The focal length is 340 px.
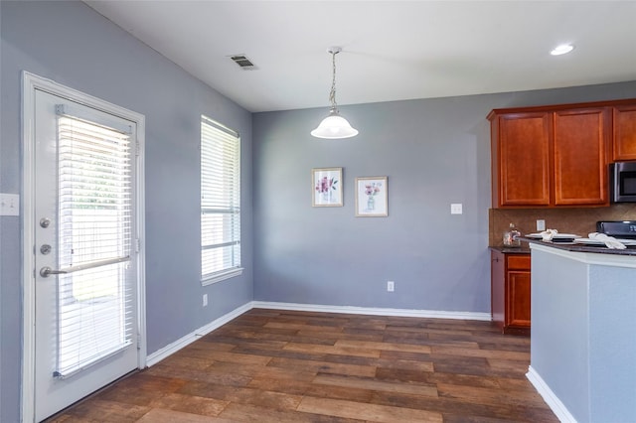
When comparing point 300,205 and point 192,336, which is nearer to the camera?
point 192,336

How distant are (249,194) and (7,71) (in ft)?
9.65

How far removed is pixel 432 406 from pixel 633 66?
3.67 metres

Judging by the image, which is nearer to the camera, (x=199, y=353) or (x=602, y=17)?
(x=602, y=17)

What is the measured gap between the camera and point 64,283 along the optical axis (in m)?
2.10

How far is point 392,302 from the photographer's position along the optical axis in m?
4.20

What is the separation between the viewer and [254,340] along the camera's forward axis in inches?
133

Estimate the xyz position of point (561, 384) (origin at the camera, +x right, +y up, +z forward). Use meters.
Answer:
(1.49, -1.06, 2.05)

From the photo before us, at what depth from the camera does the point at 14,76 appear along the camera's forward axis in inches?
72.5

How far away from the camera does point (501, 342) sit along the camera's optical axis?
3.25 m

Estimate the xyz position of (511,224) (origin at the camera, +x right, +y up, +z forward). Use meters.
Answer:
(2.25, -0.16, 3.91)

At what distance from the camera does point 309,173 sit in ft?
14.7

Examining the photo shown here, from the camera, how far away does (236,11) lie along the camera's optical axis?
233cm

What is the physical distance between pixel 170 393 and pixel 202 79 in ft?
9.56

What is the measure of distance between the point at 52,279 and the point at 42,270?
9cm

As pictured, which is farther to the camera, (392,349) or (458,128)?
(458,128)

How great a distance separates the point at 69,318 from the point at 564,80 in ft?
16.1

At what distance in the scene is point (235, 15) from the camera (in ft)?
7.79

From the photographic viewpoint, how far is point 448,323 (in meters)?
3.86

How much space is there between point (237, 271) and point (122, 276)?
1.74m

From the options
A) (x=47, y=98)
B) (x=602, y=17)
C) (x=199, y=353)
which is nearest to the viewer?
(x=47, y=98)

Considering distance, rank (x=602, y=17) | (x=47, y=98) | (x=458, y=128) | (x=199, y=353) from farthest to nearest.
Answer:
(x=458, y=128)
(x=199, y=353)
(x=602, y=17)
(x=47, y=98)

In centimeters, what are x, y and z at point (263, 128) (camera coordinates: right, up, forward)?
(-75, 115, 464)
